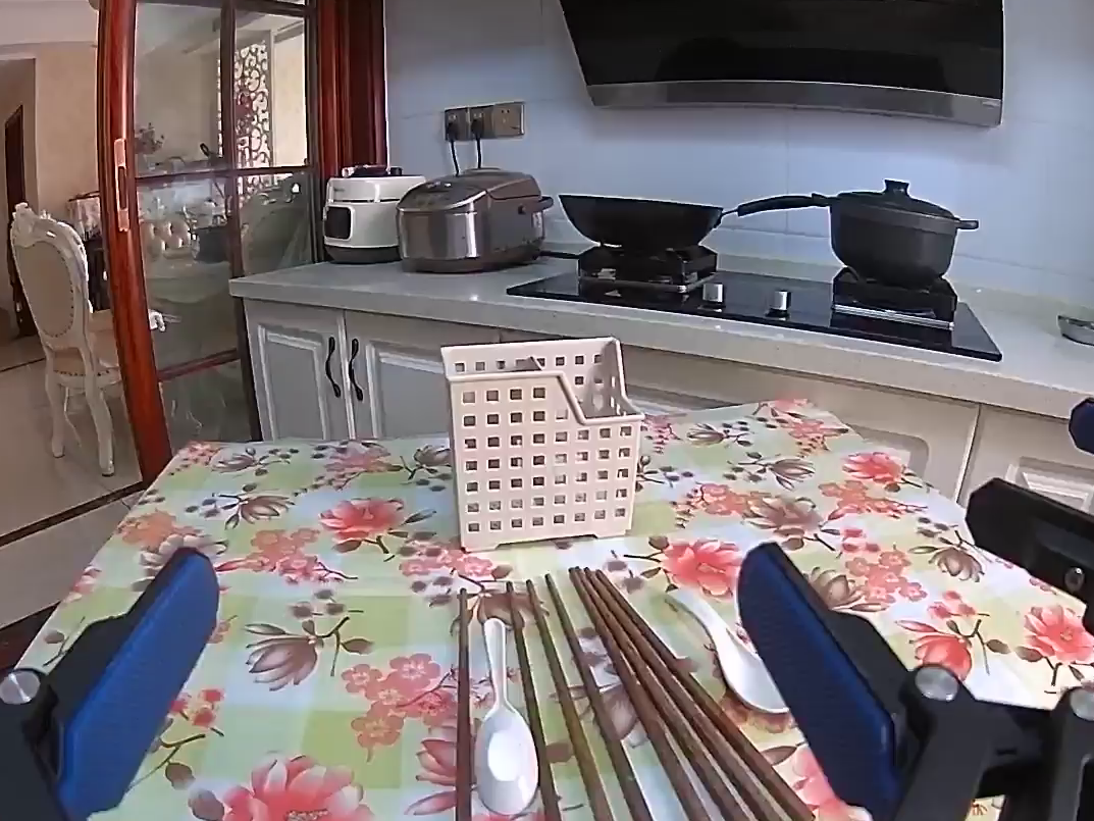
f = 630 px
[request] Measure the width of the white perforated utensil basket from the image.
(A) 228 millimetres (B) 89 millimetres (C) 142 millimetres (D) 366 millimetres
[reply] C
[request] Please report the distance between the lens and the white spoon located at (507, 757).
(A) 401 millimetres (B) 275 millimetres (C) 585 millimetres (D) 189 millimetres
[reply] B
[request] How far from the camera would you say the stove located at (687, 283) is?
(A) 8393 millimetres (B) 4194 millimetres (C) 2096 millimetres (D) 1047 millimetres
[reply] D
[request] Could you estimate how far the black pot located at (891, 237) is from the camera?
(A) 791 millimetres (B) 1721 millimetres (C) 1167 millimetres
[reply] A
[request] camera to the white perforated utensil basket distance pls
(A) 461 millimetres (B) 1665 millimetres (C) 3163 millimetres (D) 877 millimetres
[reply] A
